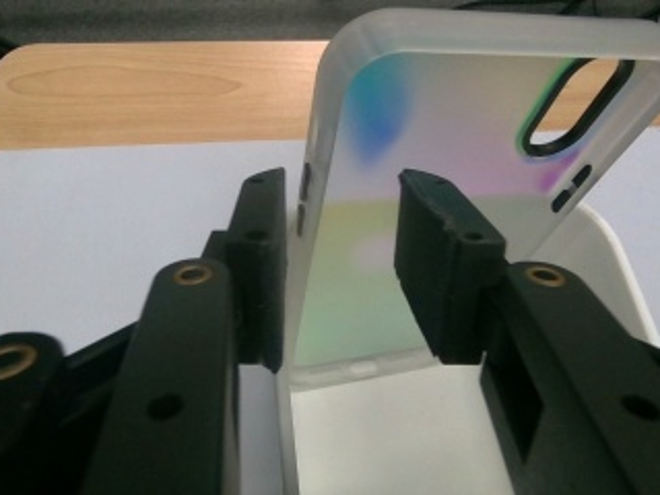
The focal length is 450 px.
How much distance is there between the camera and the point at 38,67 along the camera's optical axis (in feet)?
0.89

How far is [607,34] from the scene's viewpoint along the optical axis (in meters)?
0.09

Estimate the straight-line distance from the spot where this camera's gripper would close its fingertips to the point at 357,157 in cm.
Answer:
1.8

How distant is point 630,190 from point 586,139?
186 mm

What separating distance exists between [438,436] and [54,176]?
0.706ft

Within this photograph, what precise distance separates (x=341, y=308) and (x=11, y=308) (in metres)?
0.14

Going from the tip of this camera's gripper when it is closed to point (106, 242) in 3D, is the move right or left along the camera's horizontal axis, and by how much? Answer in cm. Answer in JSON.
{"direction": "left", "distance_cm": 10.5}

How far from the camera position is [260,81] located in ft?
0.94

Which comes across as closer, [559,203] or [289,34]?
[559,203]

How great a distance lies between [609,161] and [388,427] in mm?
129

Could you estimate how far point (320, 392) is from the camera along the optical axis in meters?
0.19

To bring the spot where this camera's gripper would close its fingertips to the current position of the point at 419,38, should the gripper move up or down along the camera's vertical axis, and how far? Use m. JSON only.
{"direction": "up", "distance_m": 0.032}

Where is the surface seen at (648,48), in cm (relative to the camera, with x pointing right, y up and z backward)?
(6.2, 3.9, -9.0)

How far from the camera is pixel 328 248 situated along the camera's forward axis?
0.400 feet

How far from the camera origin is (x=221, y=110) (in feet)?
0.90

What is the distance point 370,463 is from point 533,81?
0.15 m

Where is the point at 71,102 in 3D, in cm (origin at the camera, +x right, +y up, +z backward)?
(-15.5, 8.7, -26.2)

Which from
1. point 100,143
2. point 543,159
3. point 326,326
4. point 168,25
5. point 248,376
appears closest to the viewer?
point 543,159

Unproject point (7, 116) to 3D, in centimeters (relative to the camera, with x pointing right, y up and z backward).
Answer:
(-18.8, 7.6, -25.2)

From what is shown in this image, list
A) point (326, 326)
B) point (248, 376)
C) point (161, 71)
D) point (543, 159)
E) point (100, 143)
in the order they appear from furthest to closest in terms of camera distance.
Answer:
point (161, 71) > point (100, 143) > point (248, 376) > point (326, 326) > point (543, 159)

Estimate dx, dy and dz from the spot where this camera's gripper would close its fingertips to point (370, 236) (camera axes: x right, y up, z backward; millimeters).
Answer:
(10, -1, -16)

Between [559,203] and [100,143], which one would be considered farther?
[100,143]

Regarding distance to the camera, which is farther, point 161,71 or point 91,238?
point 161,71

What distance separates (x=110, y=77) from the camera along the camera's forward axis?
10.75 inches

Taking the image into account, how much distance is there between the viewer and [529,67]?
0.09m

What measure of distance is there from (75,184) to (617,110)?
0.22 metres

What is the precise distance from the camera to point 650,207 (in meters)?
0.26
